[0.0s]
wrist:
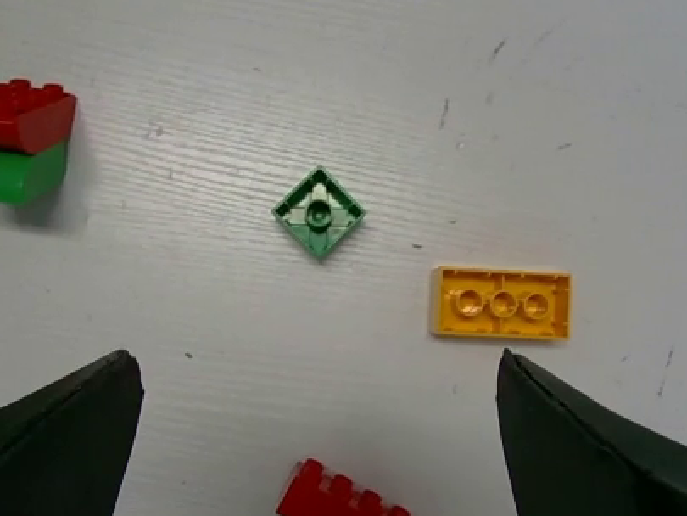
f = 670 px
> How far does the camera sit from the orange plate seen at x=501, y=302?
About 330 mm.
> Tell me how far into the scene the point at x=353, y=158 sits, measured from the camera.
I'd say 337 mm.
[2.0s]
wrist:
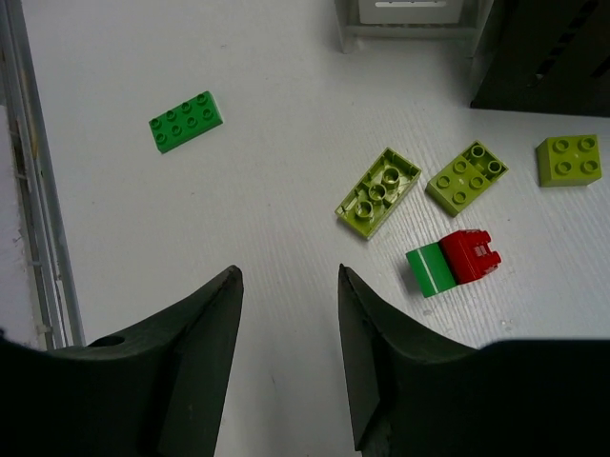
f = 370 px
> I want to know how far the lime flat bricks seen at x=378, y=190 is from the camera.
The lime flat bricks seen at x=378, y=190 sits about 289 mm away.
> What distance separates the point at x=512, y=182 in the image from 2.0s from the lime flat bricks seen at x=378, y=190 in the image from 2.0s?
101 mm or so.
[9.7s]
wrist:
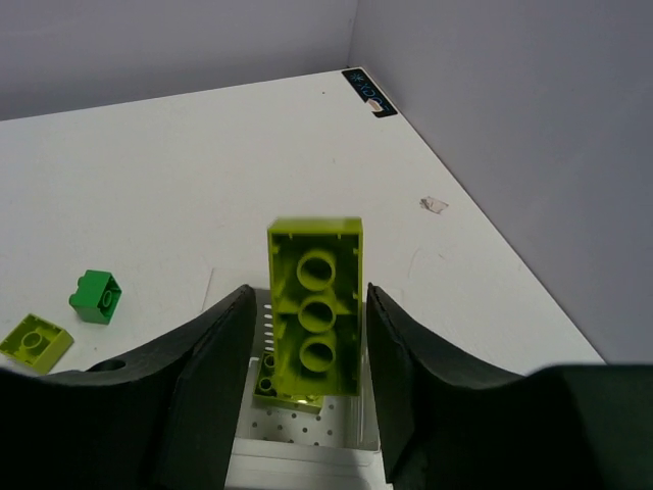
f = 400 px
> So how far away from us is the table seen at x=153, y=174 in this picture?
Close to 422 mm.
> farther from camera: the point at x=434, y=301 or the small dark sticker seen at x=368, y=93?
The small dark sticker seen at x=368, y=93, by depth.
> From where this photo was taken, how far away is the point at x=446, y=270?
399 mm from the camera.
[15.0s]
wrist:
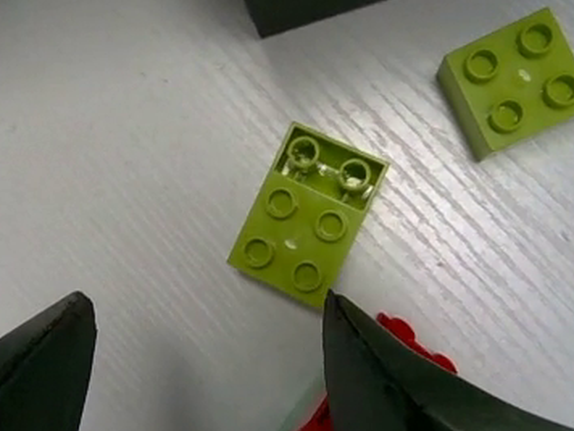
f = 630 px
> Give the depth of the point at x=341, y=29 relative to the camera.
211 mm.
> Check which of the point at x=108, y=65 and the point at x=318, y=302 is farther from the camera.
The more distant is the point at x=108, y=65.
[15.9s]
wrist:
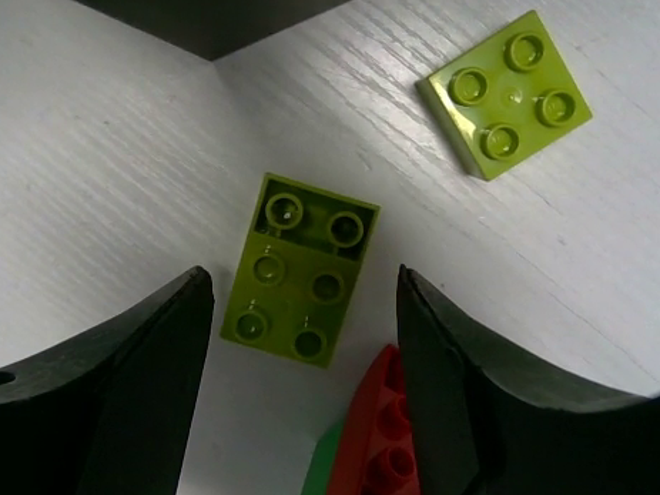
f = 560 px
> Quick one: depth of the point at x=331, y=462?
It's 158 mm away.
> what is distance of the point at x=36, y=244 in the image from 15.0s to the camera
Somewhere near 218 mm.
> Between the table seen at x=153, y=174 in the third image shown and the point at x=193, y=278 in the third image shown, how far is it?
Looks like 140 mm.
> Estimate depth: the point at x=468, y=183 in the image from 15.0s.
About 204 mm from the camera.
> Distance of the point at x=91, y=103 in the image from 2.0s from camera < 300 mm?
no
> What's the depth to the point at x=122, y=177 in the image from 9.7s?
It's about 415 mm away.
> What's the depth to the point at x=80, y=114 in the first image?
It's about 334 mm away.
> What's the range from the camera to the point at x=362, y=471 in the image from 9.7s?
Depth: 169 mm.
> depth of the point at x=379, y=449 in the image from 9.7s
Maybe 175 mm.
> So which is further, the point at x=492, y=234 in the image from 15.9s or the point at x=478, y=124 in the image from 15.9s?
It's the point at x=492, y=234 in the image from 15.9s.
